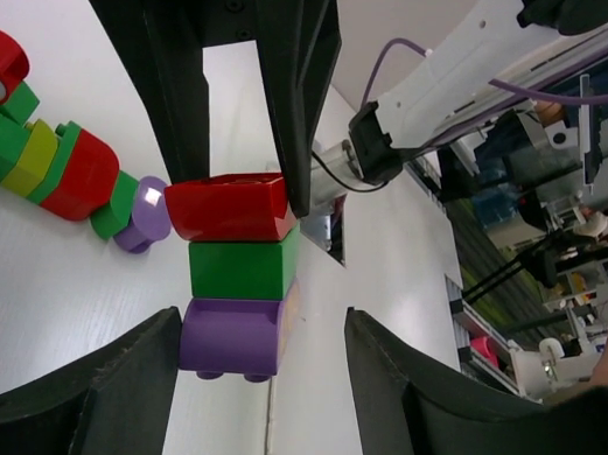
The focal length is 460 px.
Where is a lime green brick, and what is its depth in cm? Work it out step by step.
Pixel: (110, 219)
Opposite edges: (99, 235), (136, 179)
Size in the image = sqrt((136 - 99)^2 + (235 - 179)^2) = 67 px
Physical size: about 5.4 cm
Distance = focal length * physical size / size in the image = 460 * 5.4 / 67 = 37.1 cm
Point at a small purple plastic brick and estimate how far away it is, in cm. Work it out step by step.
Pixel: (149, 228)
Opposite edges: (133, 253), (165, 184)
Size in the image = sqrt((165 - 133)^2 + (253 - 184)^2) = 76 px
Physical size: about 6.6 cm
Distance = focal length * physical size / size in the image = 460 * 6.6 / 76 = 39.9 cm
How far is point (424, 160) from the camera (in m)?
1.207
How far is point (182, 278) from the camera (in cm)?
42.2
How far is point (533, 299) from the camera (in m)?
5.010
